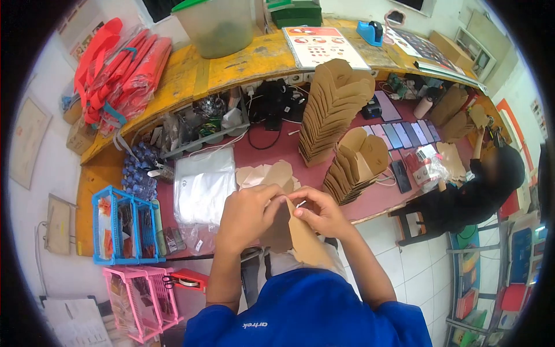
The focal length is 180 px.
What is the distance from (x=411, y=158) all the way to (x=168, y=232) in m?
1.241

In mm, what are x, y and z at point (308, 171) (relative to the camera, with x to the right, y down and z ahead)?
(117, -46, 758)

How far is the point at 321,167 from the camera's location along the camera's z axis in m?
0.748

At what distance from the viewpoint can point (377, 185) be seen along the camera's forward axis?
0.708 meters

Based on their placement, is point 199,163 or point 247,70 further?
point 199,163

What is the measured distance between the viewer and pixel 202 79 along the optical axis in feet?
1.399

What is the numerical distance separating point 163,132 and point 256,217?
854 mm

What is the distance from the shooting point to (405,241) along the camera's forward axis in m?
1.244

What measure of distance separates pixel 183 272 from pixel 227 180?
1.606 ft

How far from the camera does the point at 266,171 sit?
755mm

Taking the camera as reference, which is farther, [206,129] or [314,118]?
[206,129]

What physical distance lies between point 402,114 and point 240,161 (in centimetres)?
95.1

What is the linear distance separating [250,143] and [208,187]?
285mm

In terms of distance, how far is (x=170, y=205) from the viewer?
76.1cm

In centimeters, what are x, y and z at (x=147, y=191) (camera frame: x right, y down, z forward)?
(-68.2, 4.7, 71.6)

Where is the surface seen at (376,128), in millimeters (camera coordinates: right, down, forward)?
(497, -280, 797)

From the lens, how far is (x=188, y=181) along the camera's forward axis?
73.9 cm

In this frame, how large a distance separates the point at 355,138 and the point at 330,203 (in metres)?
0.197

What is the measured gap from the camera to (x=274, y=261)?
20.73 inches

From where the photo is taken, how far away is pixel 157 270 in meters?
0.577
